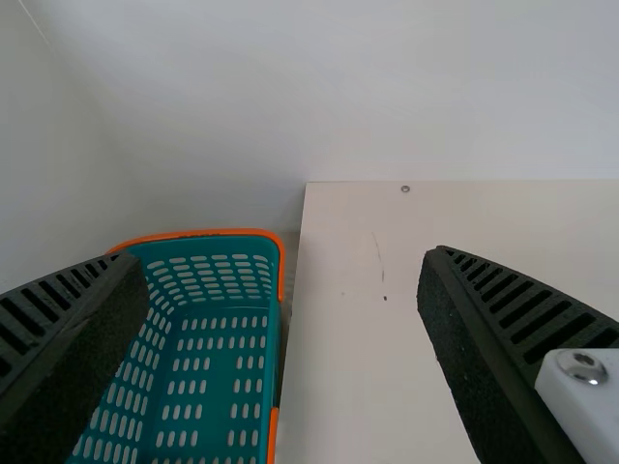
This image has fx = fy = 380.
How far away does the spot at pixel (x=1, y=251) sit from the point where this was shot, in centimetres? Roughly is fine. 46 centimetres.
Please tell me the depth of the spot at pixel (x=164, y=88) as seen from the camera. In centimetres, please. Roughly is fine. 54 centimetres.
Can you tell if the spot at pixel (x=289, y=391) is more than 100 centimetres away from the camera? No.
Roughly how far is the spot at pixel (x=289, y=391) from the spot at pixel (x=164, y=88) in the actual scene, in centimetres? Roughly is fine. 45 centimetres.
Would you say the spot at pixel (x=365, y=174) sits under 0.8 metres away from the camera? Yes.
